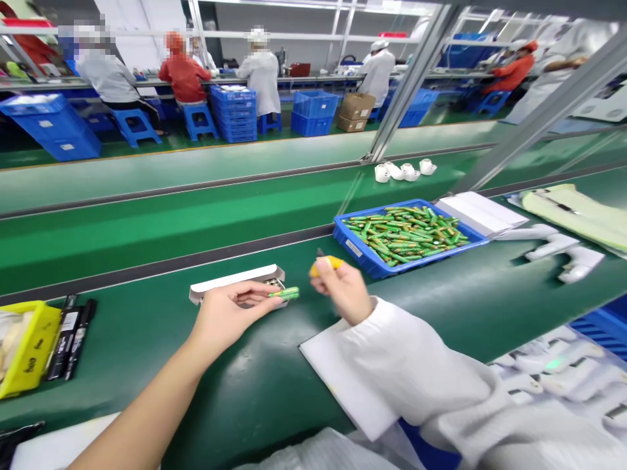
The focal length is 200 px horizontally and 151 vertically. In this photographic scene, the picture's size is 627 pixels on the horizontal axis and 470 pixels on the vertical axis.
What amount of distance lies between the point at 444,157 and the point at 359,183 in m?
0.36

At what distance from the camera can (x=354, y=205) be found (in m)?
0.78

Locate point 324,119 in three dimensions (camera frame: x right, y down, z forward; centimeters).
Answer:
(13.5, -210.5, 289.8)

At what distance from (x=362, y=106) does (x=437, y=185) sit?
10.806 feet

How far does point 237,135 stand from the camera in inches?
103.68

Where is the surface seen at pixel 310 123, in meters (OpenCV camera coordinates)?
(-0.058, -2.082, 2.930)

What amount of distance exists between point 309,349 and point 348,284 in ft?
0.48

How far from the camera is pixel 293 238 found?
472mm

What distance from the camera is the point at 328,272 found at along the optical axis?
0.28m

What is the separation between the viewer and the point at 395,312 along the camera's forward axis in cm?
28.3

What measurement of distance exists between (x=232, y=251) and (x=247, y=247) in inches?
1.29

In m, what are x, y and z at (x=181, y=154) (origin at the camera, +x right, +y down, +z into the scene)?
(-0.515, -0.423, 0.714)

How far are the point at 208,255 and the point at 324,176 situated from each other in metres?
0.62

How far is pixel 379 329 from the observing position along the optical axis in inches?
10.15

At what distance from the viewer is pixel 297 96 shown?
266.3 cm

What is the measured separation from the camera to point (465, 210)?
0.51 meters

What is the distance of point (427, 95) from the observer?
11.560 feet
